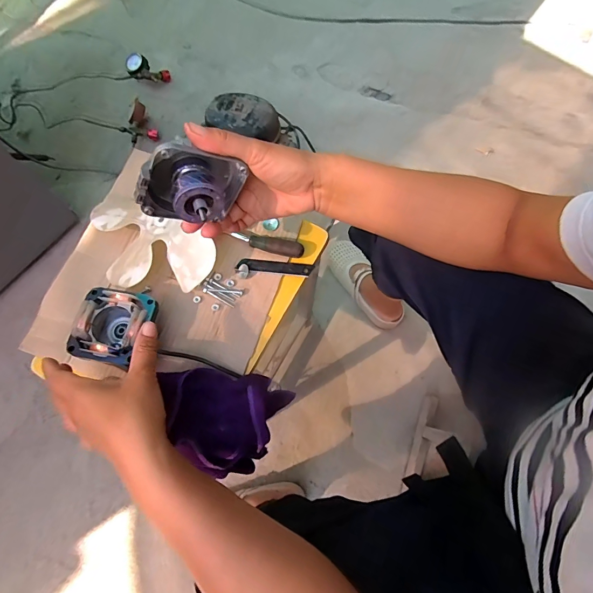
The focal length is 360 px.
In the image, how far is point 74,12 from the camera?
46.43 inches

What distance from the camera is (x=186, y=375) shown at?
1.271 ft

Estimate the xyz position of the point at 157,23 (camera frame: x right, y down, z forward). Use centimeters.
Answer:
(-44.8, -88.2, 117.3)

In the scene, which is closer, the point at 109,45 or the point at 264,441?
the point at 264,441

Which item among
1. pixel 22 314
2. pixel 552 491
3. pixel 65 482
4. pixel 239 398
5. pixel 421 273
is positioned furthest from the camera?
pixel 22 314

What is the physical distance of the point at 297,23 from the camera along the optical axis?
1.166 m

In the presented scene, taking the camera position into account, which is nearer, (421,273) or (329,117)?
(421,273)

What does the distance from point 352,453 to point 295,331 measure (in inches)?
12.24

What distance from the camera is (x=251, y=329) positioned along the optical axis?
0.445 m

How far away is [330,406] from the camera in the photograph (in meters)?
0.829

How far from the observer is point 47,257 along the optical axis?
0.962 meters

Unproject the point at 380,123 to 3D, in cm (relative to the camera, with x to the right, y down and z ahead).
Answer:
(24.9, -51.3, 107.8)

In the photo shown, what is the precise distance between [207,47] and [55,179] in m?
0.623

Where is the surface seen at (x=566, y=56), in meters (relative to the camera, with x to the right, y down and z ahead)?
(0.816, -0.726, 1.098)

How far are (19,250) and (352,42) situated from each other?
3.675 ft

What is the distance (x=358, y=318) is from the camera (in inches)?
35.66

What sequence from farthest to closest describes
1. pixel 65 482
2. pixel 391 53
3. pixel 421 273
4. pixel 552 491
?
pixel 391 53 → pixel 65 482 → pixel 421 273 → pixel 552 491

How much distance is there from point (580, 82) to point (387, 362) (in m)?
1.020

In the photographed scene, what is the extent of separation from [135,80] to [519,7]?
1.208 m

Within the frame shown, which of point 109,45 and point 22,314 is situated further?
point 109,45

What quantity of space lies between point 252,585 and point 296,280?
0.306m

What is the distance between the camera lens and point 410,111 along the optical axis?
1091mm

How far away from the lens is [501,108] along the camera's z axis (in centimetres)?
105.2
